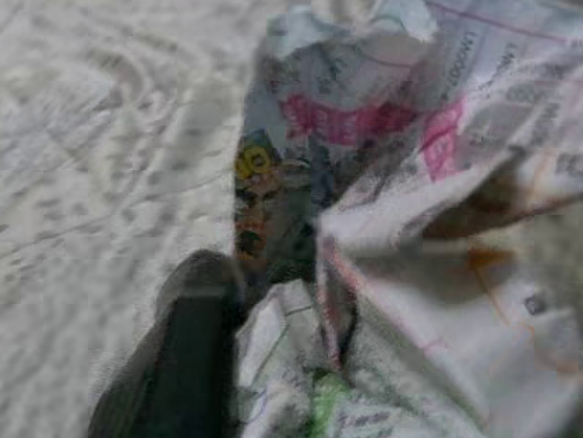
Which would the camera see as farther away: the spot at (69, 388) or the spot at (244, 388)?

the spot at (69, 388)

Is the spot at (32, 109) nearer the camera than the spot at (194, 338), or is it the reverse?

the spot at (194, 338)

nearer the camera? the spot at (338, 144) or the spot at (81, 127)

the spot at (338, 144)

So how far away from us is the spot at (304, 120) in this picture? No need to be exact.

9 centimetres

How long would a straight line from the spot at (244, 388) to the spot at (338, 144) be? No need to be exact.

4 centimetres

